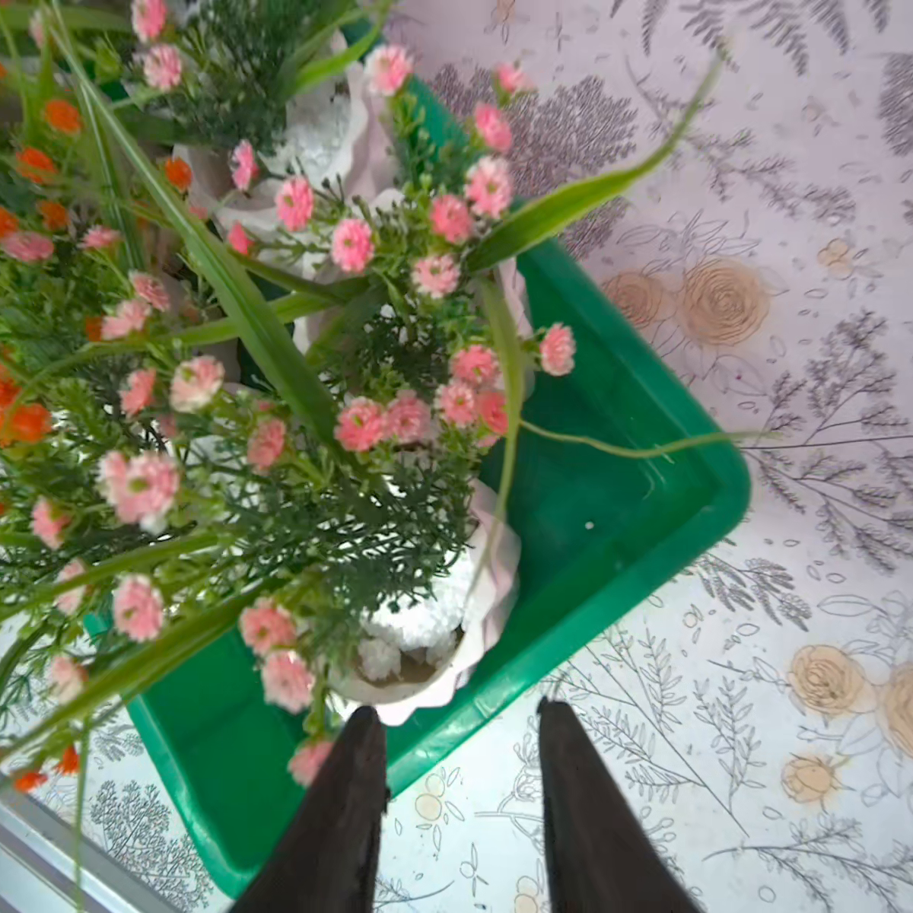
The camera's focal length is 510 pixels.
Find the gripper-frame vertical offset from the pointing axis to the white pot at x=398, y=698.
down by 6.3 centimetres
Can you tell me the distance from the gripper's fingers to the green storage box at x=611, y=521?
16.2 centimetres
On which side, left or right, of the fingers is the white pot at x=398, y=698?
left
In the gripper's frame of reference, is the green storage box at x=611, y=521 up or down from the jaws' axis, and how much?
down by 4.8 centimetres
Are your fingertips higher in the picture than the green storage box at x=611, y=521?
no
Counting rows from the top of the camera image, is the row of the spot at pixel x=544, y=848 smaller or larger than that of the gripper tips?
larger
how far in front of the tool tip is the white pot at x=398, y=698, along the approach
5.9 centimetres
